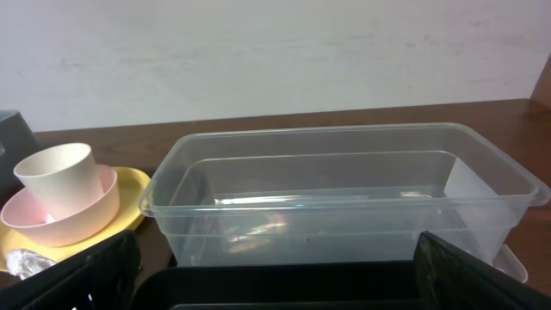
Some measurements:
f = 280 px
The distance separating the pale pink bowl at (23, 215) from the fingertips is 0.353 m.
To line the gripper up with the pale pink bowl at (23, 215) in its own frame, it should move 0.279 m left and 0.120 m down.
